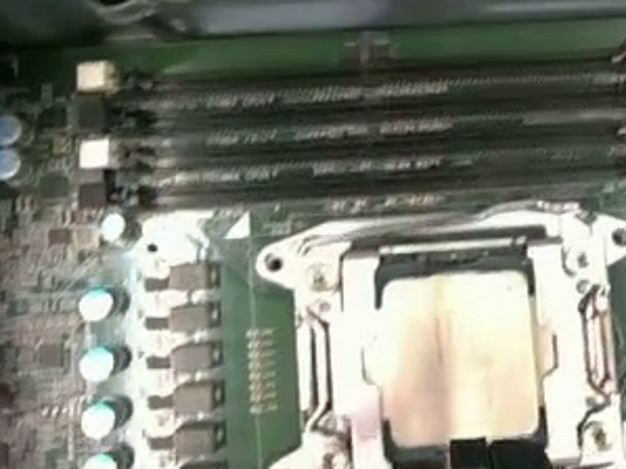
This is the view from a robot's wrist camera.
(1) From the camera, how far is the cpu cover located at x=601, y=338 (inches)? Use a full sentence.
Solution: The cpu cover located at x=601, y=338 has a depth from the camera of 8.4 in.
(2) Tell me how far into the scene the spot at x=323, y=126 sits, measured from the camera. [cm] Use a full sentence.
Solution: The distance from the camera to the spot at x=323, y=126 is 22.7 cm.
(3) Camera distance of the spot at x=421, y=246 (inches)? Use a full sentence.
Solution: The spot at x=421, y=246 is at a depth of 8.7 in.
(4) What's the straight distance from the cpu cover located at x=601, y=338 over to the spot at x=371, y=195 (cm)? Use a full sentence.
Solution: The distance of the cpu cover located at x=601, y=338 from the spot at x=371, y=195 is about 7.2 cm.
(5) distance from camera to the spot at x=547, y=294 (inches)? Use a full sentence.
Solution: The range from the camera to the spot at x=547, y=294 is 8.4 in.
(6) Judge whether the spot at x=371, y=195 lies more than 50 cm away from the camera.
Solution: No.
